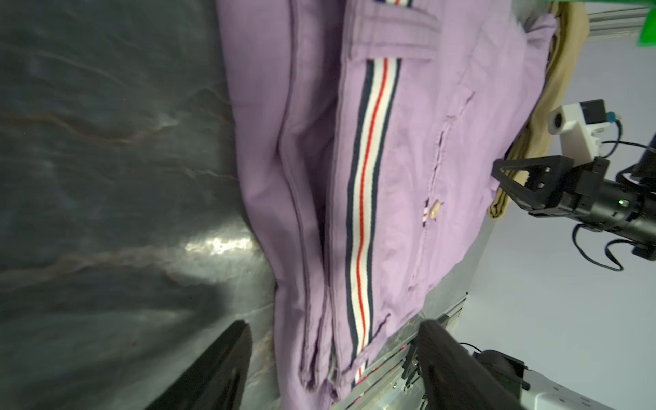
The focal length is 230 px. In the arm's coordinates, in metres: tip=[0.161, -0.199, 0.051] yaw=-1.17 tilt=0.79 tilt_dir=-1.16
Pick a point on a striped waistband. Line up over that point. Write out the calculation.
Striped waistband: pixel (369, 177)
Going straight down, the gripper lands at: (294, 297)
Error right in the image ≈ 0.033 m
Error up in the image ≈ 0.052 m
Image right, in the arm's axes = (cos(yaw), sin(yaw)) = (cos(-1.17), sin(-1.17)) = (0.390, -0.921)
Image up, in the arm's axes = (-sin(yaw), cos(yaw)) = (0.921, 0.390)
Move = error right * image right + error up * image up = 0.033 * (0.390, -0.921) + 0.052 * (0.921, 0.390) = (0.061, -0.010) m
New position = tip + move = (0.161, -0.199) + (0.061, -0.010) = (0.222, -0.209) m
Length of the move = sqrt(0.061^2 + (-0.010)^2) = 0.062 m
Lined up to begin with (within 0.02 m)? 0.062 >= 0.02, so no
